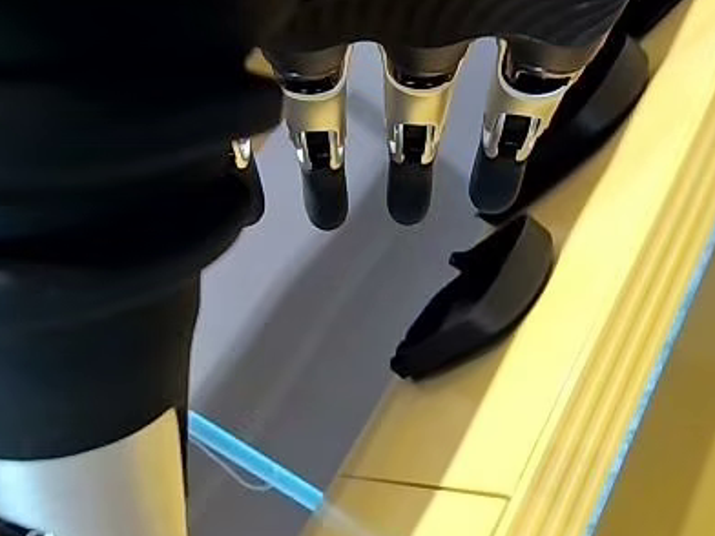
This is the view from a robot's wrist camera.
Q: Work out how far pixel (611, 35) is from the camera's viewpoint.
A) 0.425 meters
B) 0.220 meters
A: A)
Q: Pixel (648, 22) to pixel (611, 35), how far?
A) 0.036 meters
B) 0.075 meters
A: B)
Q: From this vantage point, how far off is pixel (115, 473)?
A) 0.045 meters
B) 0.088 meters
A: B)
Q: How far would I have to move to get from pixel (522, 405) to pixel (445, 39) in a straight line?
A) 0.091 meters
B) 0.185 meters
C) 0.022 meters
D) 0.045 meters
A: B)
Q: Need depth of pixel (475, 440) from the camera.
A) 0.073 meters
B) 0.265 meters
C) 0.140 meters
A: B)
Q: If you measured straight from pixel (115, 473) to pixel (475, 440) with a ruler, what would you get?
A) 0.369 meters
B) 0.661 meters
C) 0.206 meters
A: C)
